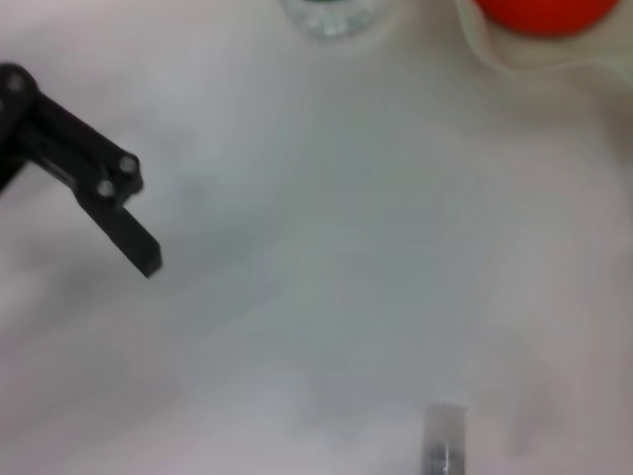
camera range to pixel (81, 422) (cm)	25.5
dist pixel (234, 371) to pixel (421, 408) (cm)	8.0
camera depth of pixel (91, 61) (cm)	33.7
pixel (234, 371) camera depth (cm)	25.7
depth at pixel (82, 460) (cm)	24.8
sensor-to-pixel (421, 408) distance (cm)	24.4
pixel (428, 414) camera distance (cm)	24.3
